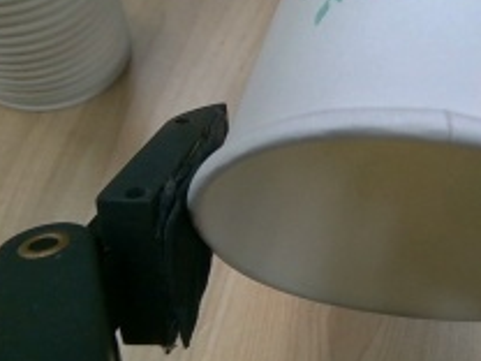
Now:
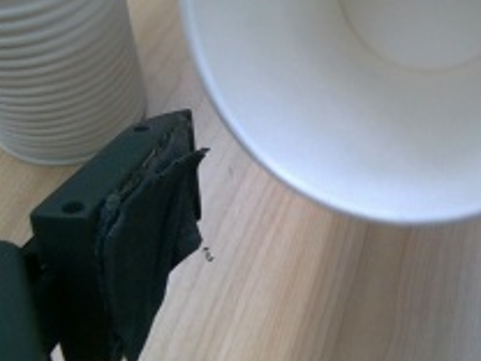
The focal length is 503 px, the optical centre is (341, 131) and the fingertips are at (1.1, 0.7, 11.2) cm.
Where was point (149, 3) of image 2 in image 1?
out of view
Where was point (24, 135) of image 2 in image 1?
[5, 79]
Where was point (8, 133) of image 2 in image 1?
out of view
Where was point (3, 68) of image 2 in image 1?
out of view
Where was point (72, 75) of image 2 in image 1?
[52, 12]
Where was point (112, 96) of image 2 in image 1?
[93, 36]
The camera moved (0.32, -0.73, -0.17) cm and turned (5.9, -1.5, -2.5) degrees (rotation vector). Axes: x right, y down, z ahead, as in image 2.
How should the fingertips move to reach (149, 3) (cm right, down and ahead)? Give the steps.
Same point in image 1: out of view, so can't triangulate
Depth ≈ 29.2 cm
Right of the camera ≈ -11.3 cm
Down from the camera ≈ -7.5 cm
Offset = (right, down, depth) - fingertips = (-11.3, -7.5, 29.2) - (1.1, 0.7, 11.2) = (-12.4, -8.2, 18.0) cm
Between the fingers? no
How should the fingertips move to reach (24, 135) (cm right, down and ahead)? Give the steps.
Same point in image 1: (5, 79)
Lens distortion: small
With the camera's turn undone = (5, 79) rotated by (-5.9, 1.5, 2.5) degrees = (27, 117)
Shift in y = 117 - 135 = -18 px
Pixels from centre = 117 - 131 = -14 px
Depth = (focal length * move down - pixels from centre * move ahead) / shift = (503 * (-0.73) - (-14) * (-0.17)) / (-18) = (-367.19 - 2.38) / (-18) = -369.57 / (-18) = 20.5 cm
Right of the camera ≈ -13.1 cm
Down from the camera ≈ 0.2 cm
Offset = (right, down, depth) - fingertips = (-13.1, 0.2, 20.5) - (1.1, 0.7, 11.2) = (-14.2, -0.5, 9.3) cm
Between the fingers? no
